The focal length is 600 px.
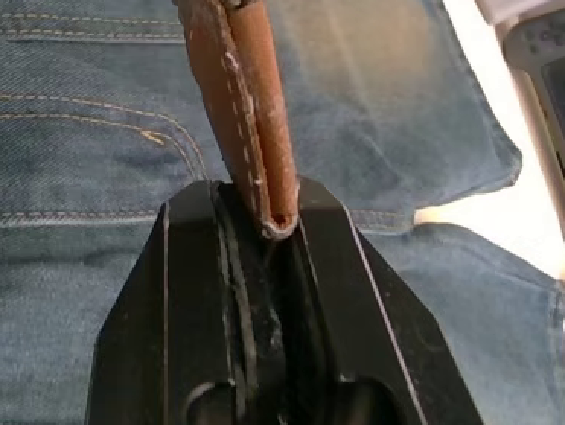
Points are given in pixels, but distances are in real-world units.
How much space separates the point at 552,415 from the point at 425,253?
0.163 metres

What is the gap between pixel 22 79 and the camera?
0.187m

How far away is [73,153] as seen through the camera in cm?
19.4

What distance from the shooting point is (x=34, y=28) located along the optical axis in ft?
0.657

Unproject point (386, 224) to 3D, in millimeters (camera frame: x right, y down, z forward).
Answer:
(49, 6, 306)

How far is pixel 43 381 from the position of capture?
0.172 m

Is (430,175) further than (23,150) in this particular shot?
Yes

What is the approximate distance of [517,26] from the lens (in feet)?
1.849

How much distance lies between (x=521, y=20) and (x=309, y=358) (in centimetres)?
58.0

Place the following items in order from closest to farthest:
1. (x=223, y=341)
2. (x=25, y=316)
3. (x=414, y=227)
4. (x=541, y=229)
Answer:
(x=223, y=341) < (x=25, y=316) < (x=414, y=227) < (x=541, y=229)

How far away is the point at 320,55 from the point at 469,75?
0.632 ft

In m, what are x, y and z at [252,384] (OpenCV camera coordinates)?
(-0.003, 0.018, 0.064)

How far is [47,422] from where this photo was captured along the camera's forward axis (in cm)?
17.1

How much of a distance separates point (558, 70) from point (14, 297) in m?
0.523

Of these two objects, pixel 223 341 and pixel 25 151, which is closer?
pixel 223 341

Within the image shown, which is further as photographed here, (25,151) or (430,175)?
(430,175)

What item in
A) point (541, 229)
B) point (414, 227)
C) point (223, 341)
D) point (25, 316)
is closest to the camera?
point (223, 341)

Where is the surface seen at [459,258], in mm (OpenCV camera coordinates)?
(100, 26, 364)

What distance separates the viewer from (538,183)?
1.767ft

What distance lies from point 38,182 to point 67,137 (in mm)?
20

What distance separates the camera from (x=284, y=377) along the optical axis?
0.066 meters

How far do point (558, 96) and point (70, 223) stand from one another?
0.493 m

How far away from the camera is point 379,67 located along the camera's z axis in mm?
372
